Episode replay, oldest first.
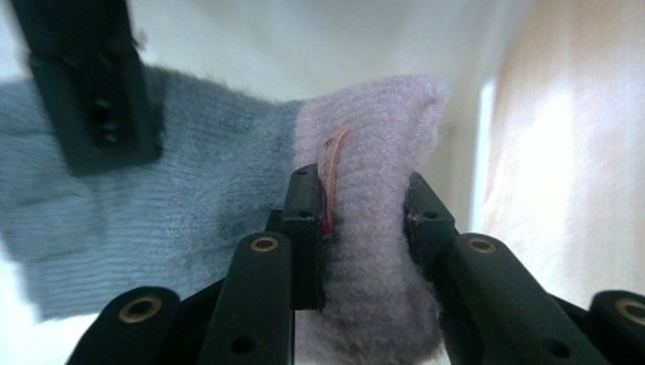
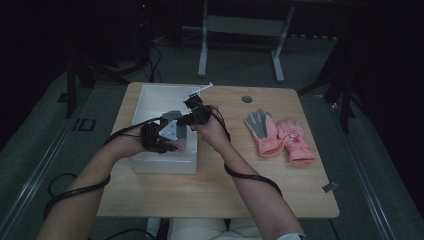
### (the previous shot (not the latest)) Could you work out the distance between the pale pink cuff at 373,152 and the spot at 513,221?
14.7 cm

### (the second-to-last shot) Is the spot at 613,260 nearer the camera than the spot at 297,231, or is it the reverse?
the spot at 297,231

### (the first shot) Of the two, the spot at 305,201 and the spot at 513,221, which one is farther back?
the spot at 513,221

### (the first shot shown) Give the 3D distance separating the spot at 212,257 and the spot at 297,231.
5.7 cm

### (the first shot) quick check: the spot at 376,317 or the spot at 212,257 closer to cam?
the spot at 376,317

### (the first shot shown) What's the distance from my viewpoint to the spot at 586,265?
18.1 cm

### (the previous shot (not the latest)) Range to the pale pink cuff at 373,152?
9.1 cm

